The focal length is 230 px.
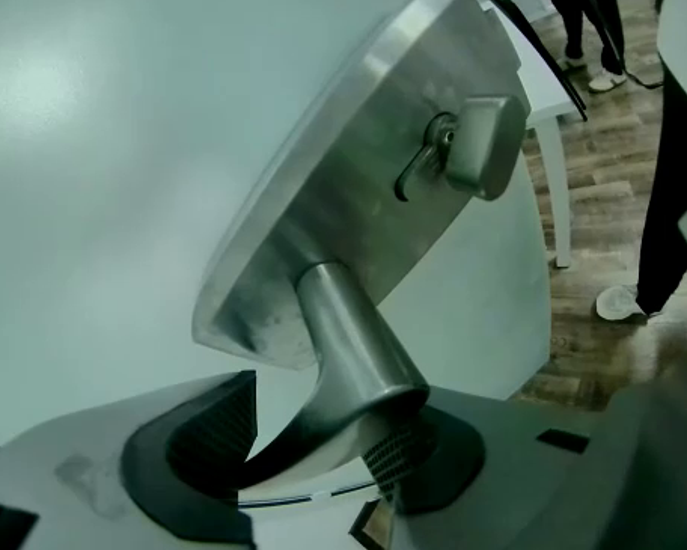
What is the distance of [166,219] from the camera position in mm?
392

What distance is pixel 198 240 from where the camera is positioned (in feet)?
1.454

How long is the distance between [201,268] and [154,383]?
0.288m

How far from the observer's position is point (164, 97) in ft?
1.145

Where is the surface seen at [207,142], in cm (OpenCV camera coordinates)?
(-31.8, -32.1, 43.1)

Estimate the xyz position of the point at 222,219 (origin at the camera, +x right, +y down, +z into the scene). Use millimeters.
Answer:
(-284, -132, 478)

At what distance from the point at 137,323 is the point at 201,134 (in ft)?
1.517

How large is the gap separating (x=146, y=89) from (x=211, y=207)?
1.151 ft

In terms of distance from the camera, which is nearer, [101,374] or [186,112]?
[101,374]

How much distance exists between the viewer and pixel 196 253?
44.3cm

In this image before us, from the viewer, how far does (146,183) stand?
35.6 cm

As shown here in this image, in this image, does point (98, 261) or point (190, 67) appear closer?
point (98, 261)

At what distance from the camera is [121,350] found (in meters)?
0.329

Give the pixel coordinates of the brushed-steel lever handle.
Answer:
(347, 339)

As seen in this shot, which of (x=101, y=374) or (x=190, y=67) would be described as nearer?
(x=101, y=374)

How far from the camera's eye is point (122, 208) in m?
0.326

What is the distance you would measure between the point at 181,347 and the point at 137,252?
0.764 feet

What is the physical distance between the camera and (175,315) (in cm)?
41.3
